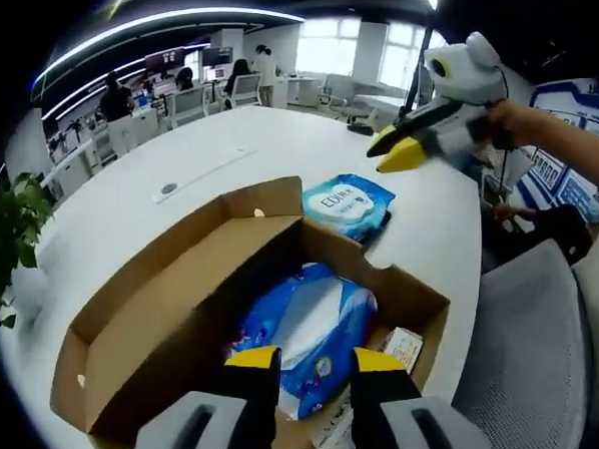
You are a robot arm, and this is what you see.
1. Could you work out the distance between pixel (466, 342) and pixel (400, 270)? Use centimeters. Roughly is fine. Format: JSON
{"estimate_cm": 17}
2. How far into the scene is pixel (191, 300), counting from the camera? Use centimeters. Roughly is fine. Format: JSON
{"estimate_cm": 13}
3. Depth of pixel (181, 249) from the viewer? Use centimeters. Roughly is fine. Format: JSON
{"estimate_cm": 25}
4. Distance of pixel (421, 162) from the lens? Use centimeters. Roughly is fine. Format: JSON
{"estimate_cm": 17}
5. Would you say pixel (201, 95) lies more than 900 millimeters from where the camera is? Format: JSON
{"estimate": true}
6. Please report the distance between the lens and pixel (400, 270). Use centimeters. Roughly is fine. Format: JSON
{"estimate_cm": 15}
